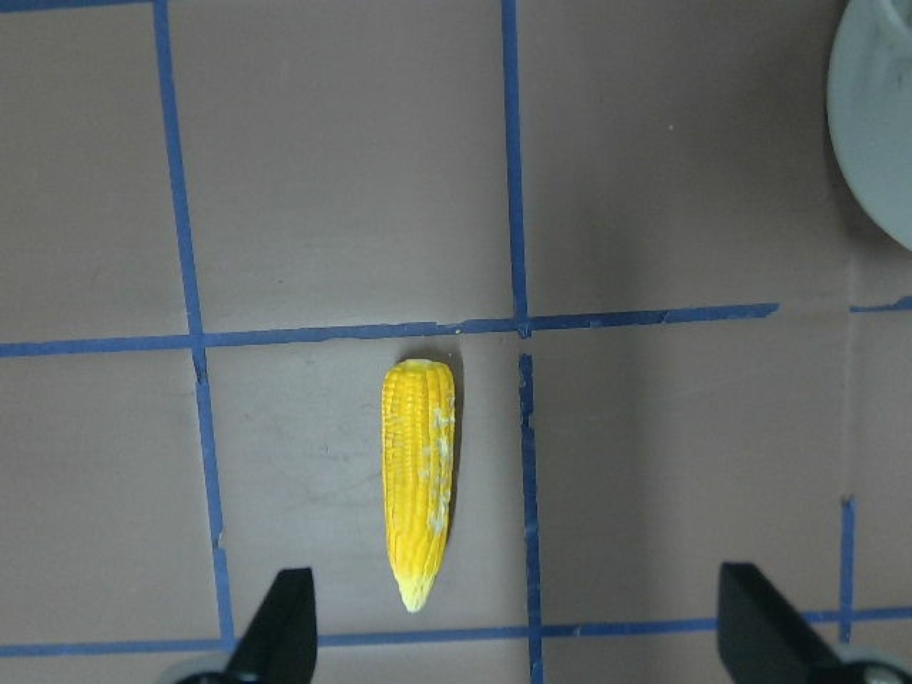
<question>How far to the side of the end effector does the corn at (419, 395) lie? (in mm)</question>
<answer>Maybe 40 mm to the left.</answer>
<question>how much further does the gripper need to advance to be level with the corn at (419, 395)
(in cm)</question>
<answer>28.3 cm in the pointing direction.</answer>
